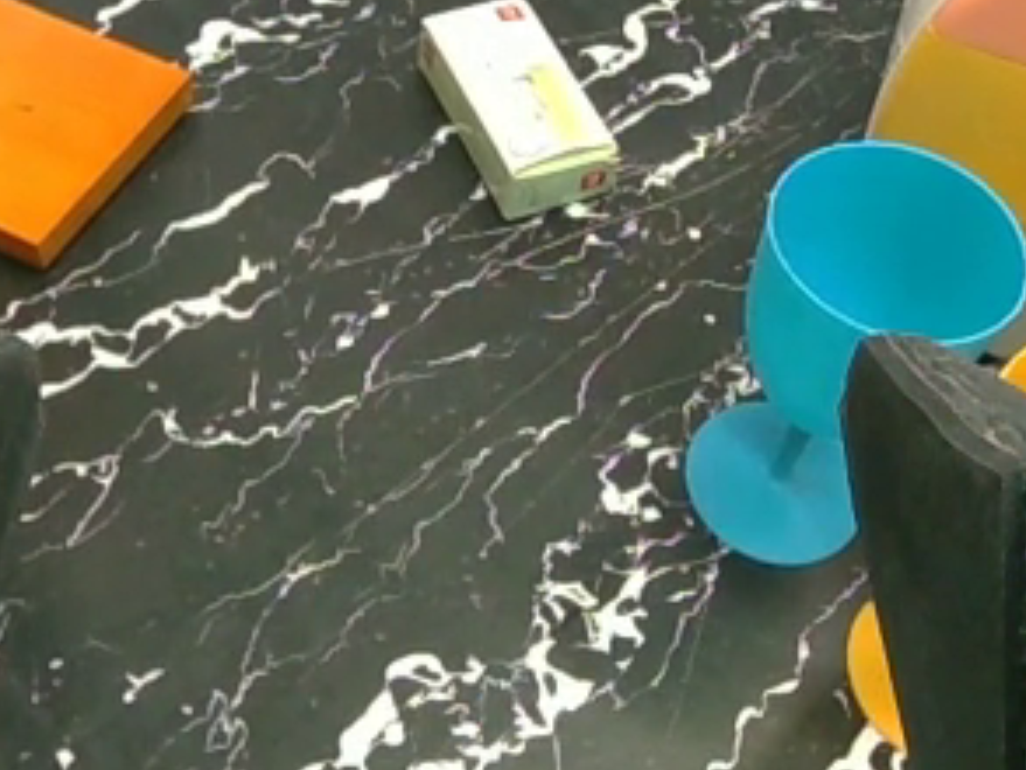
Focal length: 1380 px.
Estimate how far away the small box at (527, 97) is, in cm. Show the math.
Real size ≈ 5.9 cm
Endpoints: (464, 133), (571, 73)
Apparent size = sqrt((571 - 464)^2 + (133 - 73)^2) = 123 px
Distance from the camera = focal length * real size / apparent size = 1380 * 5.9 / 123 = 66.2 cm
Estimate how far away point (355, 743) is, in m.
0.481
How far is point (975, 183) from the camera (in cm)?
45.4
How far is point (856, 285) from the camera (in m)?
0.494
